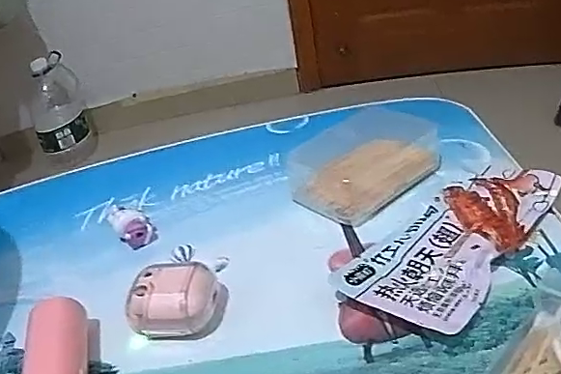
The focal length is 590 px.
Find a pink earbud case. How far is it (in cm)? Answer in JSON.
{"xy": [176, 300], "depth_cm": 28.9}
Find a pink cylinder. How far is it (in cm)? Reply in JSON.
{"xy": [55, 373], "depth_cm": 25.2}
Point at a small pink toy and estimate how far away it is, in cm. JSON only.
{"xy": [131, 227], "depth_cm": 35.9}
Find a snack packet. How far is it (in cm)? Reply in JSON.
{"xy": [438, 257], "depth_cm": 32.7}
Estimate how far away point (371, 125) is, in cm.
45.2
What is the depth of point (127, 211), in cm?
36.7
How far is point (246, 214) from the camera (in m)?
0.384
